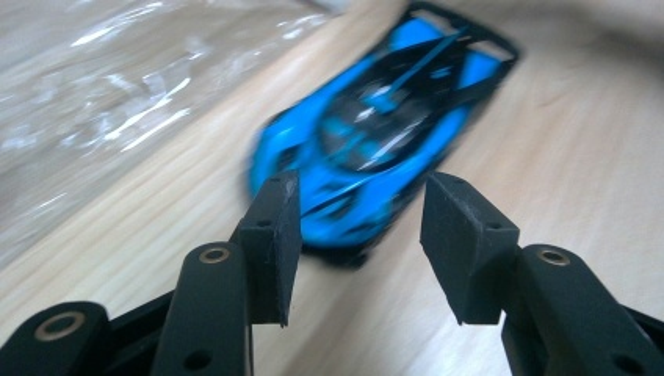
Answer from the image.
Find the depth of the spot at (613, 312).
roughly 5.4 cm
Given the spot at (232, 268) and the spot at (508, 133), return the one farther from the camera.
the spot at (508, 133)
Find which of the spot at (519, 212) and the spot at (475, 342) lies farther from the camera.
the spot at (519, 212)
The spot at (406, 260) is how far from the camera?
roughly 14.2 cm
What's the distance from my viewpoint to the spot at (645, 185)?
roughly 17.2 cm
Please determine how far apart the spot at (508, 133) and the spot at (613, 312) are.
roughly 14.8 cm
